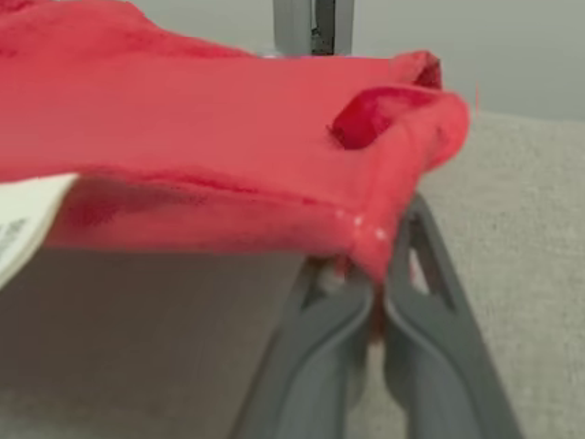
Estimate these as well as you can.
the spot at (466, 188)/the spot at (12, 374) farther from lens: spot at (466, 188)
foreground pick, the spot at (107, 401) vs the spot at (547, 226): spot at (107, 401)
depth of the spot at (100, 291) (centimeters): 21.9
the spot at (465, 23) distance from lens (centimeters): 59.9
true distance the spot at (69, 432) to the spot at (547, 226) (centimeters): 17.4
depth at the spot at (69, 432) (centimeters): 18.0
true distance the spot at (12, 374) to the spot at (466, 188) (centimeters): 17.2
